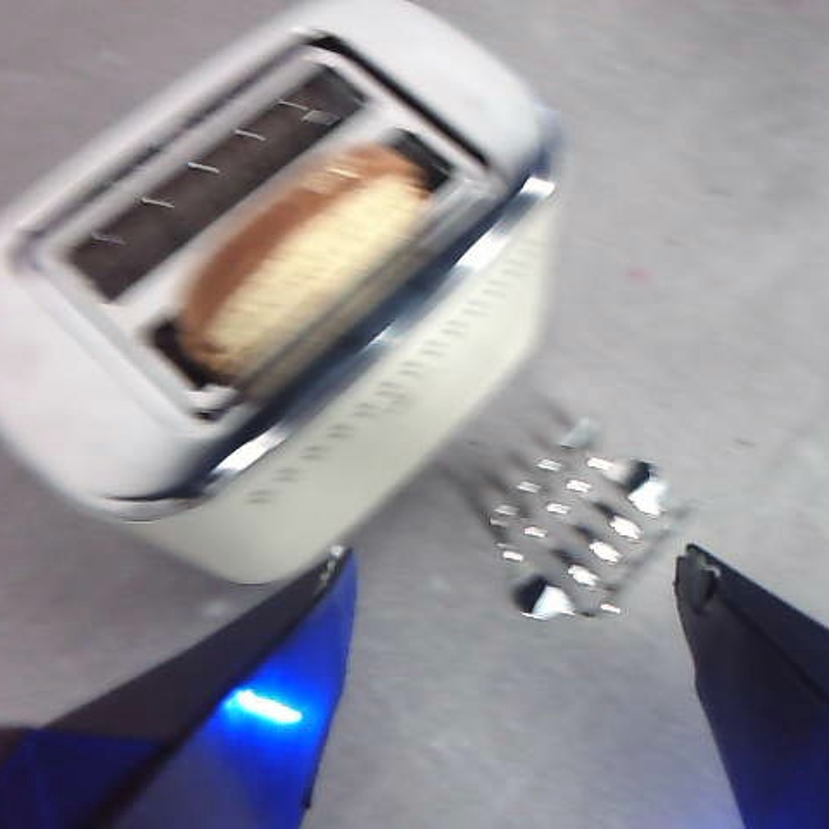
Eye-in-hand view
- What's the lateral misalignment of the toaster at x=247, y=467 relative to the jaws in centimetres? Round it. Digits only. Use signs: + is right.
= -10
- Robot, how far forward along the approach axis is the toaster from your fingertips in centimetres? Round it. Digits only.
= 15
